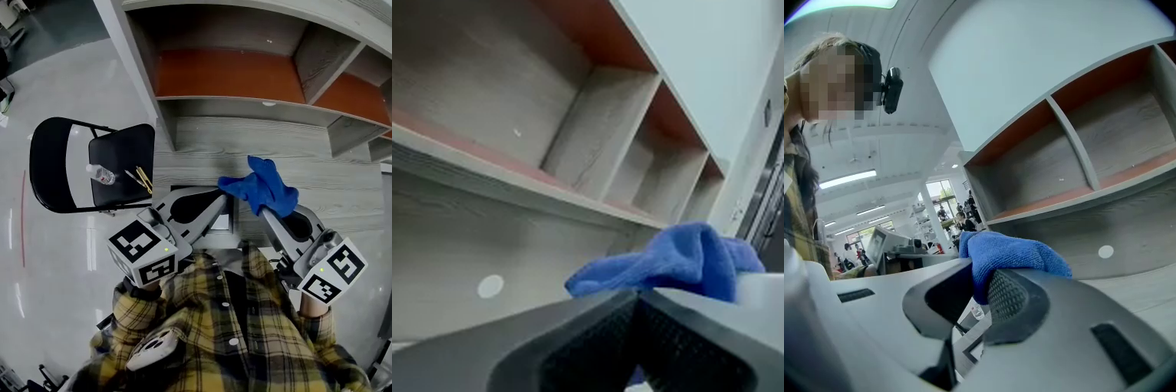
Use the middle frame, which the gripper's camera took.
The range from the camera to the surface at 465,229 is 38.8 cm.
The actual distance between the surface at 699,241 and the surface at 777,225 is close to 278.0 cm.
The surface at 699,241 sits 12.2 cm from the camera.
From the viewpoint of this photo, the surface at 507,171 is 24.9 cm away.
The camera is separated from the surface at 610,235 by 66.2 cm.
